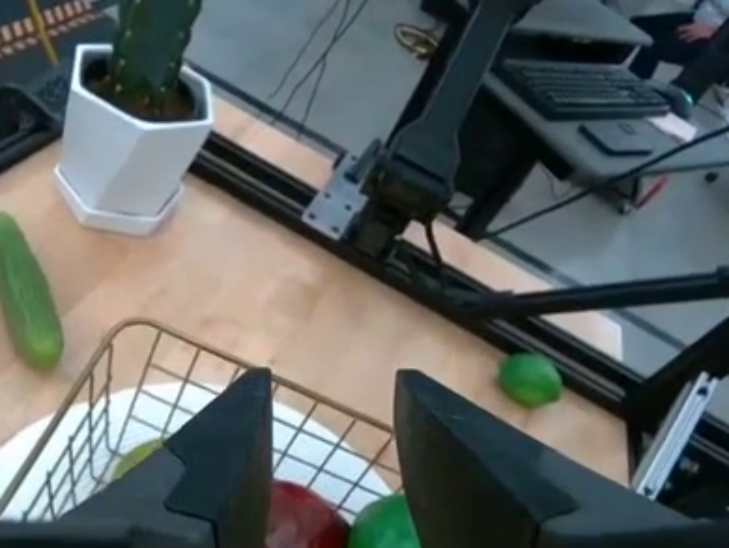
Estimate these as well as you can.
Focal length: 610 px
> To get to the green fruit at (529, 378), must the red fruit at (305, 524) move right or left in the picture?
right
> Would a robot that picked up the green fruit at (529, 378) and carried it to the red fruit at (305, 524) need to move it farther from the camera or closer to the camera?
closer
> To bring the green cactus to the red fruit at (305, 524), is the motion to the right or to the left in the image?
right
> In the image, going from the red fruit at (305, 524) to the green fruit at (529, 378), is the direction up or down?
up
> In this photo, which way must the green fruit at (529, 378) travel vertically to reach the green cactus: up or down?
up
